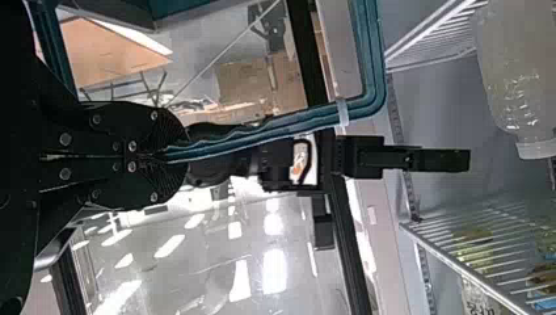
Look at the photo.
Prompt: I want to know how far pixel (428, 30) is from the camera. Measure in mm. A rough figure will do.
Response: 293 mm

Prompt: Q: distance between pixel (475, 137) and pixel (150, 253)? Measure in mm. A rough figure will do.
Response: 714 mm

Prompt: Tell me how far it is between pixel (260, 282) and pixel (253, 61). Measure in mm. A rough figure will do.
Response: 484 mm

Prompt: Depth estimate for pixel (380, 276), please. Measure in mm. A rough figure will do.
Response: 542 mm

Prompt: Is pixel (475, 137) nearer to the camera than pixel (300, 226), or the other way round?
Response: pixel (475, 137)

Prompt: How far is pixel (150, 253) from where the picture was taken? Measure in mm. A rough figure will do.
Response: 640 mm

Prompt: Give the depth of pixel (260, 282) relative to the camera. Measure in mm. A rough figure will do.
Response: 632 mm

Prompt: Tell me how far into the scene pixel (253, 61) sits, measured from the camera. Measure in mm. A rough figure will do.
Response: 597 mm

